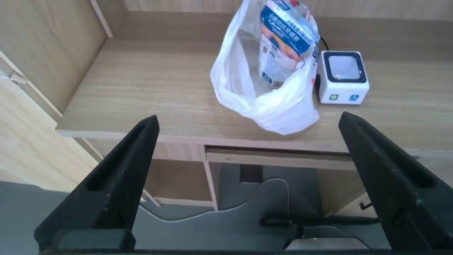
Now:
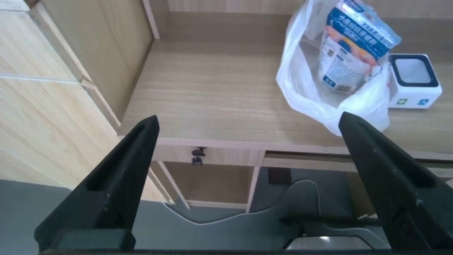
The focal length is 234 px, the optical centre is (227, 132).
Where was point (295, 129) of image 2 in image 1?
[228, 123]
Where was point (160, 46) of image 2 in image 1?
[112, 44]
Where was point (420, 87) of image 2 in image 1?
[350, 83]
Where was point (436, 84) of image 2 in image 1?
[364, 80]
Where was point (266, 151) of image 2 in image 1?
[205, 146]
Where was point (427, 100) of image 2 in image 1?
[357, 95]
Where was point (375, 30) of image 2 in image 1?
[297, 27]
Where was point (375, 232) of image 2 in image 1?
[342, 230]
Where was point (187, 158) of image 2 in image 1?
hidden
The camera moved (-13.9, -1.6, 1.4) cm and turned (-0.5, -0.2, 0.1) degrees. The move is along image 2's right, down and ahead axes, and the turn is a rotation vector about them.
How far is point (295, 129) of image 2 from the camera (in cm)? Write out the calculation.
In image 1: (228, 123)
Lens distortion: small
With the camera's turn undone = (228, 123) rotated by (0.5, 0.2, -0.1) degrees = (229, 121)
Shift in x = 229 - 295 = -66 px
Pixels from centre = 229 - 227 = 2 px
Depth = (focal length · move right - pixels from centre · move ahead) / shift = (234 · (-13.9) - 2 · 1.4) / (-66) = (-3252.6 - 2.8) / (-66) = -3255.4 / (-66) = 49.3 cm
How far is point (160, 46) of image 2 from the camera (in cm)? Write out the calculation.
In image 1: (112, 44)
Lens distortion: small
With the camera's turn undone = (112, 44) rotated by (0.5, 0.2, -0.1) degrees = (112, 42)
Shift in x = 112 - 160 = -48 px
Pixels from centre = 112 - 227 = -115 px
Depth = (focal length · move right - pixels from centre · move ahead) / shift = (234 · (-13.9) - (-115) · 1.4) / (-48) = (-3252.6 - (-161)) / (-48) = -3091.6 / (-48) = 64.4 cm
